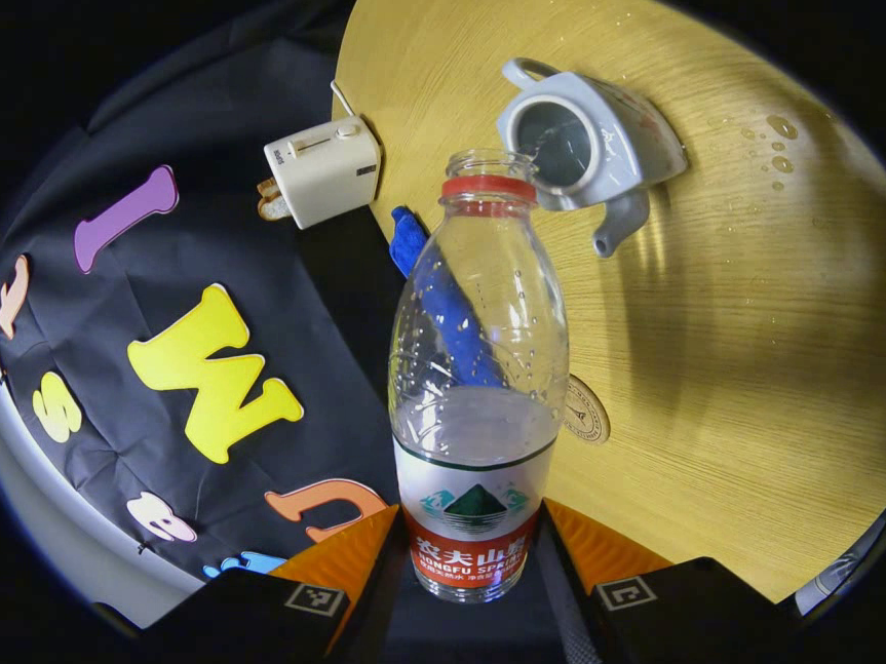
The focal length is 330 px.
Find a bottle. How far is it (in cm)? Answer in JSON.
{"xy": [477, 358], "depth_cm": 9.2}
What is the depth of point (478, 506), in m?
0.102
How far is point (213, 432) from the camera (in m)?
0.522
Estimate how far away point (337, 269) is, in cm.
56.9
